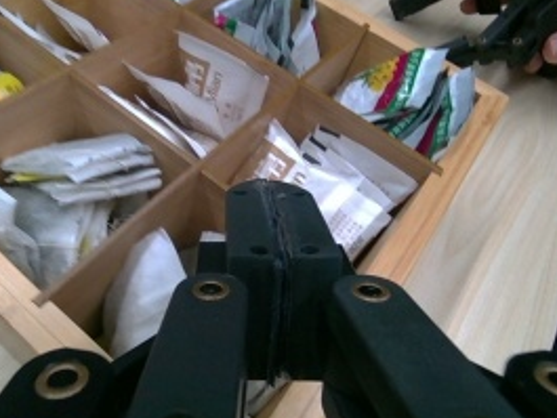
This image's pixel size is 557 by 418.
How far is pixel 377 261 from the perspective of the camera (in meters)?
0.16

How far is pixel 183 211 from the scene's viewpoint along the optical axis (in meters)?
0.17

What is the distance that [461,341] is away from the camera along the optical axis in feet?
0.79

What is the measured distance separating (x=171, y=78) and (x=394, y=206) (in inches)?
4.94

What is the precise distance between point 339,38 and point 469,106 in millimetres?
81

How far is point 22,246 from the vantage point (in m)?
0.14

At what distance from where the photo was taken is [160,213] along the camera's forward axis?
156 mm

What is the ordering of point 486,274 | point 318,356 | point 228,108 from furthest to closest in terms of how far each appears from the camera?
point 486,274 > point 228,108 > point 318,356

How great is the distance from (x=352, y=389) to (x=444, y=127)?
17.3cm

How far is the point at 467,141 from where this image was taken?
211 millimetres

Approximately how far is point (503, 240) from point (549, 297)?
3.8 centimetres

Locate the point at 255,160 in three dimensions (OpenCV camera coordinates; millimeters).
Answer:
(-11, -21, 198)

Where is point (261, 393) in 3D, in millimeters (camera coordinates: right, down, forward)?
(-5, 56, 139)

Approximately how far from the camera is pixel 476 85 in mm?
238

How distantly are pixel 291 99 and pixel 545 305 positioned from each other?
18.3 cm

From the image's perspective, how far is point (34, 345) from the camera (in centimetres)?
11.6

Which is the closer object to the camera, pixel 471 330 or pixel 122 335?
pixel 122 335

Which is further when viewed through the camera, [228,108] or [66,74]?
[228,108]

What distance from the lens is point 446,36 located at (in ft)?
1.35

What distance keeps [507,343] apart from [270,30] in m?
0.20

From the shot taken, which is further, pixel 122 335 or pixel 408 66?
pixel 408 66

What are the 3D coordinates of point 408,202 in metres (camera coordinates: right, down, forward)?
(0.051, -0.003, 0.190)

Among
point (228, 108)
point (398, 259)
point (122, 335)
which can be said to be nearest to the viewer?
point (122, 335)
